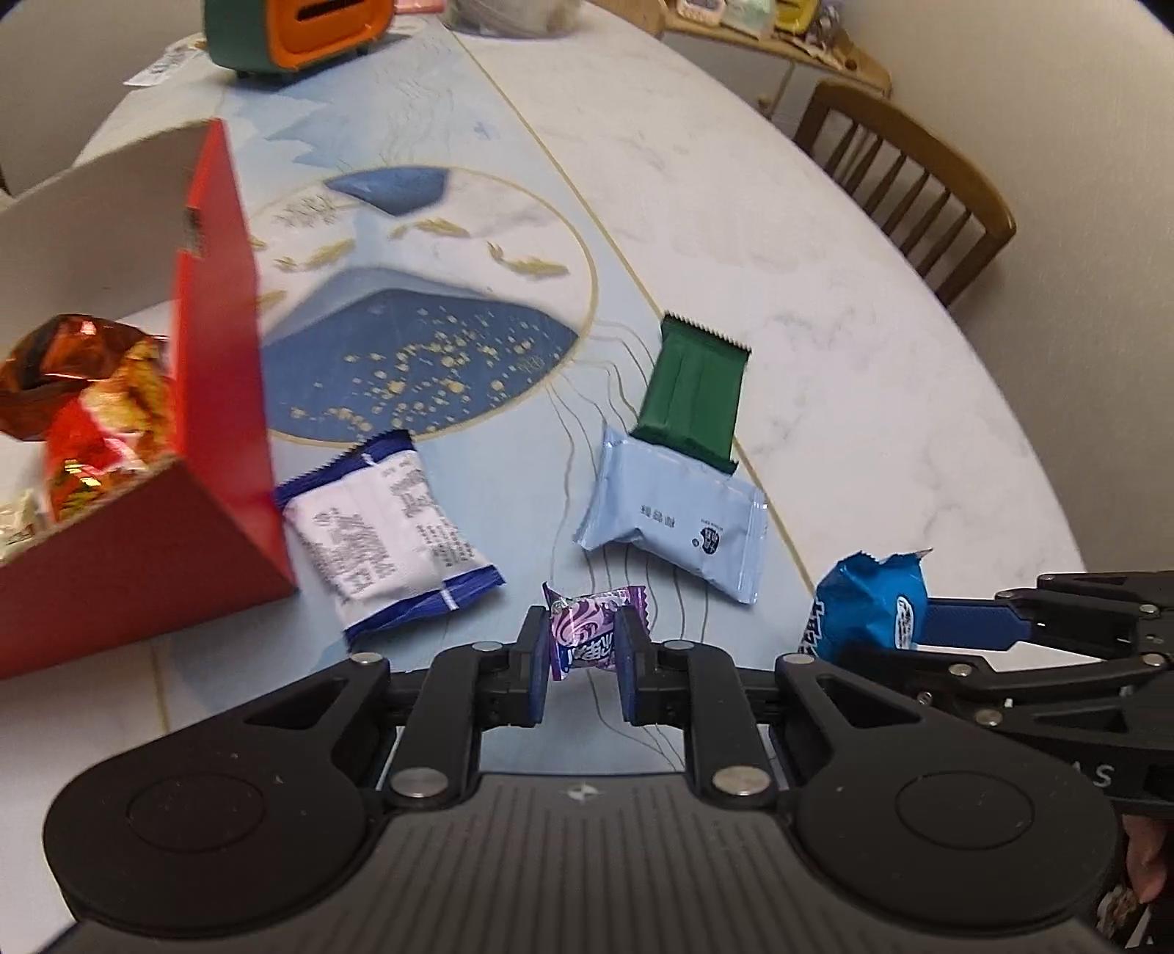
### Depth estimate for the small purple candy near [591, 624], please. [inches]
5.6 inches.

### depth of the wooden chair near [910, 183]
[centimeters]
76.7 centimeters.

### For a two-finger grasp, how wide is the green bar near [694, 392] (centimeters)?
4.7 centimeters.

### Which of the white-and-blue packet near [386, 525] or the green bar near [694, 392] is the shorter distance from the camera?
The white-and-blue packet.

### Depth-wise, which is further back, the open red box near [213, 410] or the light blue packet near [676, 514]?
The light blue packet.

